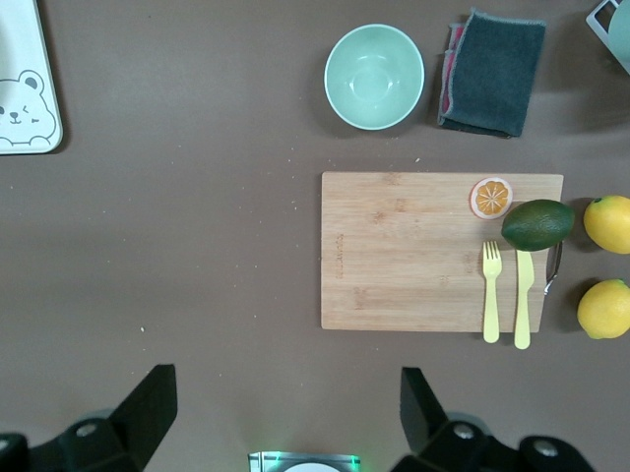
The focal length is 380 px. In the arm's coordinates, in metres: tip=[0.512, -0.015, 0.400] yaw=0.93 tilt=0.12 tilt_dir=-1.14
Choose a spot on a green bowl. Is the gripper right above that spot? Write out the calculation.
Green bowl: pixel (375, 69)
Spot straight below the gripper: (322, 219)
Error right in the image ≈ 0.070 m
Error up in the image ≈ 0.198 m
Image right, in the arm's axes = (cos(yaw), sin(yaw)) = (cos(0.93), sin(0.93)) = (0.598, 0.802)
Image up, in the arm's axes = (-sin(yaw), cos(yaw)) = (-0.802, 0.598)
Move = error right × image right + error up × image up = 0.070 × (0.598, 0.802) + 0.198 × (-0.802, 0.598) = (-0.117, 0.175) m
Target = tip + move = (0.512, -0.015) + (-0.117, 0.175) = (0.395, 0.160) m
Length of the move = √((-0.117)² + 0.175²) = 0.211 m
Lined up (within 0.02 m)? 0.211 ≥ 0.02, so no
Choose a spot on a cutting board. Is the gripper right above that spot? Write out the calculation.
Cutting board: pixel (404, 236)
Spot straight below the gripper: (322, 219)
Error right in the image ≈ 0.116 m
Error up in the image ≈ -0.025 m
Image right, in the arm's axes = (cos(yaw), sin(yaw)) = (cos(0.93), sin(0.93)) = (0.598, 0.802)
Image up, in the arm's axes = (-sin(yaw), cos(yaw)) = (-0.802, 0.598)
Move = error right × image right + error up × image up = 0.116 × (0.598, 0.802) + (-0.025) × (-0.802, 0.598) = (0.089, 0.078) m
Target = tip + move = (0.512, -0.015) + (0.089, 0.078) = (0.601, 0.063) m
Length of the move = √(0.089² + 0.078²) = 0.118 m
Lined up (within 0.02 m)? 0.118 ≥ 0.02, so no
